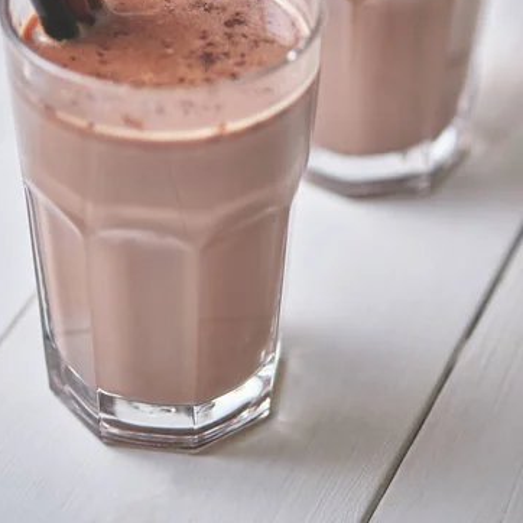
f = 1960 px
> Along the viewing direction, how far away is the thick glass base at pixel (161, 416)?
Roughly 23.9 inches.
> How far are the point at (88, 49) and the glass rim at pixel (165, 88) from each other?
Roughly 1.6 inches.
> distance the thick glass base at pixel (161, 416) and the glass with cinnamon stick at pixel (165, 174)
Roughly 4.2 inches.
> depth of the glass with cinnamon stick at pixel (165, 174)
Roughly 21.1 inches.
